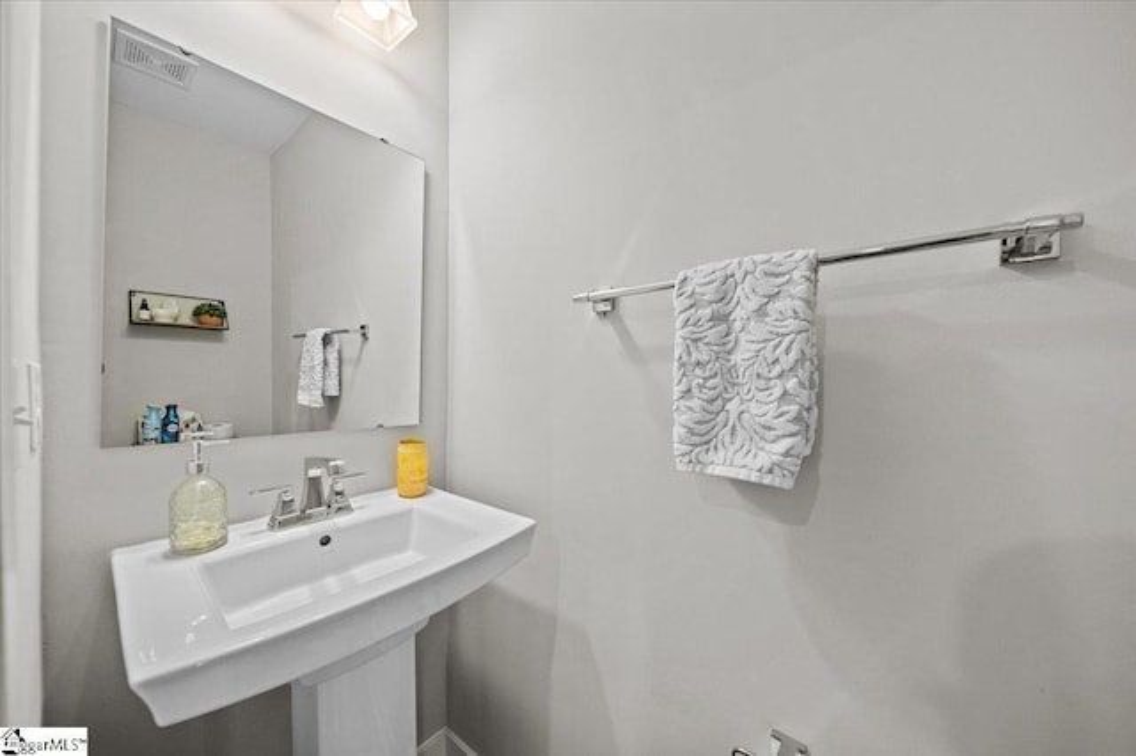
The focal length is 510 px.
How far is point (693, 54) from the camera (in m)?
0.82
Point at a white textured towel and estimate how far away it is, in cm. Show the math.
Location: (746, 368)
Edges: (741, 478), (753, 256)
Size in pixels = sqrt((753 - 741)^2 + (478 - 256)^2) = 222 px
Physical size ≈ 29.6 cm
Depth = focal length * physical size / size in pixels = 510 * 29.6 / 222 = 68.0 cm
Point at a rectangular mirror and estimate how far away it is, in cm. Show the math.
Location: (251, 254)
Edges: (116, 20), (339, 428)
Size in pixels = sqrt((339 - 116)^2 + (428 - 20)^2) = 465 px
Physical size ≈ 82.4 cm
Depth = focal length * physical size / size in pixels = 510 * 82.4 / 465 = 90.4 cm
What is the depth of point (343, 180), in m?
1.04
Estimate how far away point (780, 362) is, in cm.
65.4
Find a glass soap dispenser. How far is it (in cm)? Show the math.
Location: (199, 506)
Edges: (197, 552), (201, 433)
Size in pixels = sqrt((201 - 197)^2 + (552 - 433)^2) = 119 px
Physical size ≈ 18.2 cm
Depth = focal length * physical size / size in pixels = 510 * 18.2 / 119 = 78.0 cm
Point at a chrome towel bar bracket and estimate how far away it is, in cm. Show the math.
Location: (1009, 235)
Edges: (572, 299), (1083, 224)
Size in pixels = sqrt((1083 - 572)^2 + (299 - 224)^2) = 516 px
Physical size ≈ 58.0 cm
Depth = focal length * physical size / size in pixels = 510 * 58.0 / 516 = 57.3 cm
